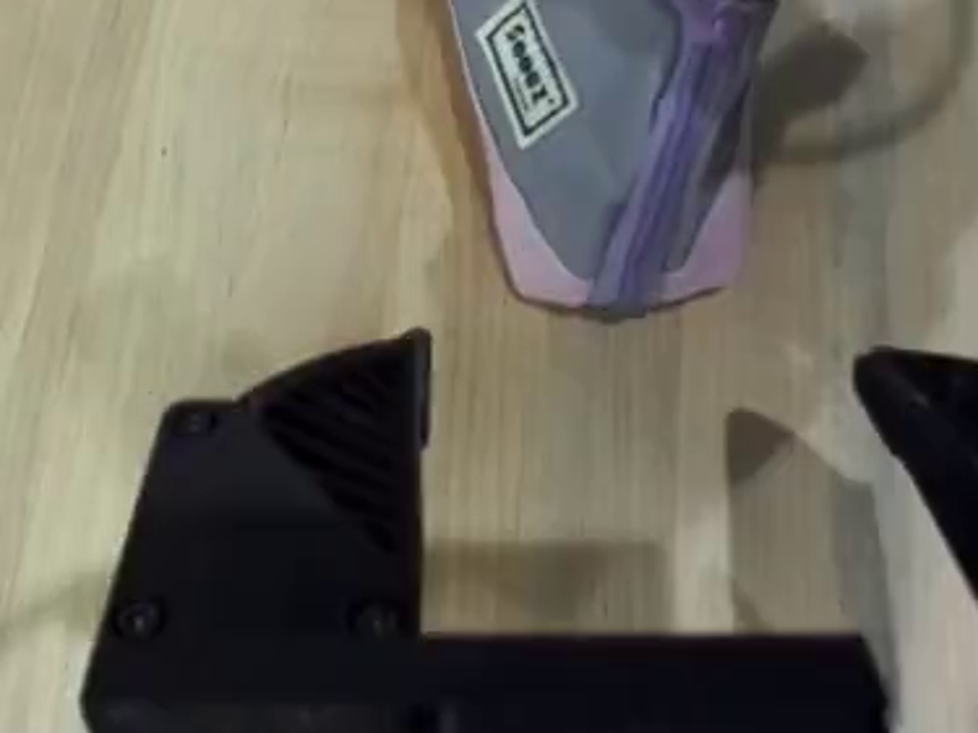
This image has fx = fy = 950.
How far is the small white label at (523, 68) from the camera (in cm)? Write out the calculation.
Physical size ≈ 1.8 cm
Endpoints: (496, 81), (554, 56)
Size in the image = sqrt((554 - 496)^2 + (81 - 56)^2) = 63 px
Depth = focal length * physical size / size in the image = 950 * 1.8 / 63 = 27.1 cm
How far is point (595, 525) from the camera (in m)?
0.27
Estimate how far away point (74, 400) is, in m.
0.28
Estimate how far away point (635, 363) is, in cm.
28.9
